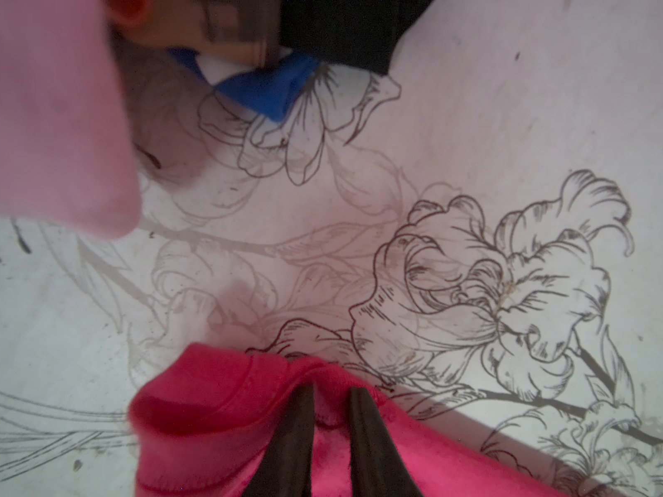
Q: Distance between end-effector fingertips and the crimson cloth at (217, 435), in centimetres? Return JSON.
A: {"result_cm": 3.7}
